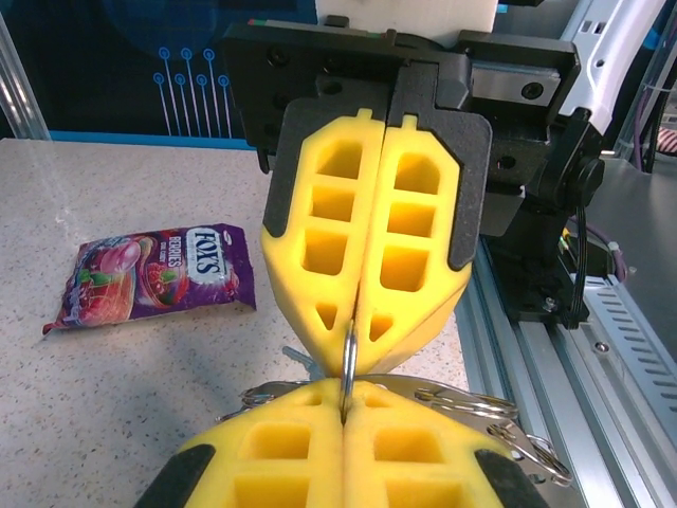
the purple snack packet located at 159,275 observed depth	14 in.
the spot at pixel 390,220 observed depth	4 in.
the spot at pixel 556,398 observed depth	12 in.
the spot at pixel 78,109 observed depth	28 in.
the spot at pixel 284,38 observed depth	4 in.
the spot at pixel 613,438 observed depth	11 in.
